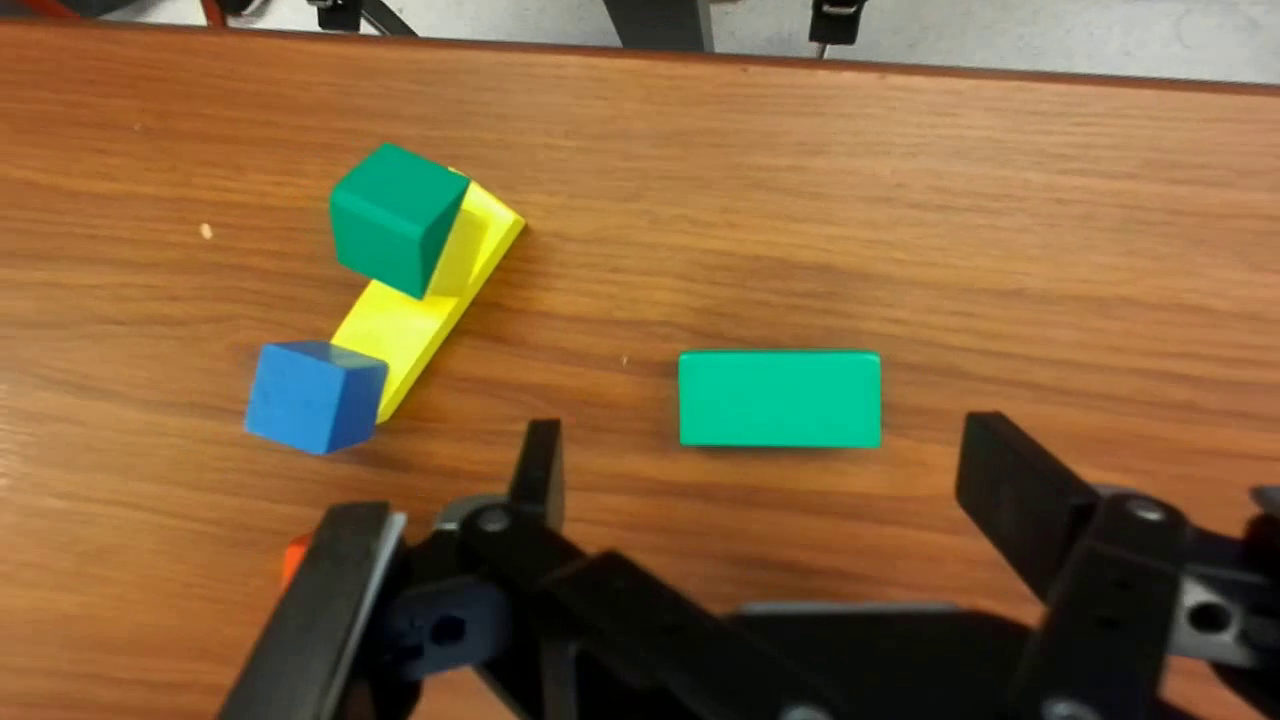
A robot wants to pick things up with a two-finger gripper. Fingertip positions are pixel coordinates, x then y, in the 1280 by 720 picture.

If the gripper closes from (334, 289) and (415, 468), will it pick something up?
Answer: Yes

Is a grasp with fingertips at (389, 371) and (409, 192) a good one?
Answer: No

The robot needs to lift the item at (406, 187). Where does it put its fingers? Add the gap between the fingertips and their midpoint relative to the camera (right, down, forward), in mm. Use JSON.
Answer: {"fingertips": [[322, 248], [478, 316]], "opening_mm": 59, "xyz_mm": [-79, -26, 239]}

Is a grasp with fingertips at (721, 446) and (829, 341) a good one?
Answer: No

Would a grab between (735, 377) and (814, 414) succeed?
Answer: No

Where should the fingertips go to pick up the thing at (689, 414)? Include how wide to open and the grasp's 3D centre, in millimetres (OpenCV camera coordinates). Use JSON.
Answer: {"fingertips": [[774, 320], [775, 468]], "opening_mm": 53, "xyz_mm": [47, 11, 260]}

